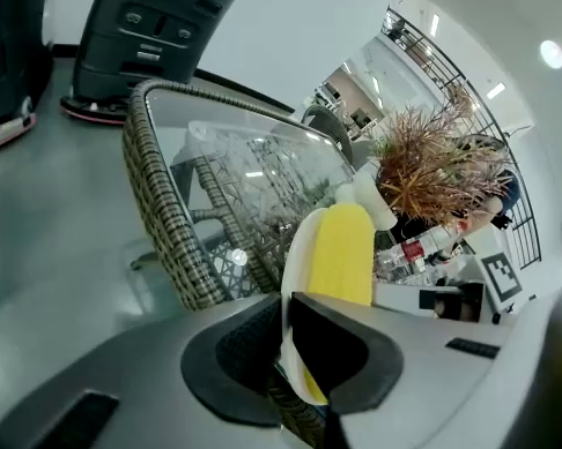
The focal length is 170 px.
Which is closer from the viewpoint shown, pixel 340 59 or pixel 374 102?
pixel 340 59

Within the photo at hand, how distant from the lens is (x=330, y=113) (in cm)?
114.0

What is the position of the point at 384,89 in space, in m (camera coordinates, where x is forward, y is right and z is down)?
(3.200, 2.570, -3.303)

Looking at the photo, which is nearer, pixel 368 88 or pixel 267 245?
pixel 267 245

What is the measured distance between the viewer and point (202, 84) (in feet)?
4.232

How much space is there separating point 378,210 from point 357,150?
52.67 inches

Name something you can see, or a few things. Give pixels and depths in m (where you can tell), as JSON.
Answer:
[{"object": "plate", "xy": [291, 260]}, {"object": "corn", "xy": [339, 255], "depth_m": 0.127}]

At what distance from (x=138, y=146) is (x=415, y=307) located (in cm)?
27.6

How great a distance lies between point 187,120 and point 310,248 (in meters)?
0.174

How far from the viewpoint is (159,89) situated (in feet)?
0.431

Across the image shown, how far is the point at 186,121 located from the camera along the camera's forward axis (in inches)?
5.89

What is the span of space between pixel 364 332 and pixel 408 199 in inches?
8.96

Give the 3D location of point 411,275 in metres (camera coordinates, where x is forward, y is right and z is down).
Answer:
(0.388, 0.336, 0.138)

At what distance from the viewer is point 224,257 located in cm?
12.7

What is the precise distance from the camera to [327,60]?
6.236 ft

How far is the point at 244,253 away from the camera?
144 millimetres

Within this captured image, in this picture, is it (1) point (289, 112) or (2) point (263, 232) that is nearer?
(2) point (263, 232)

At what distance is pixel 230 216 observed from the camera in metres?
0.150
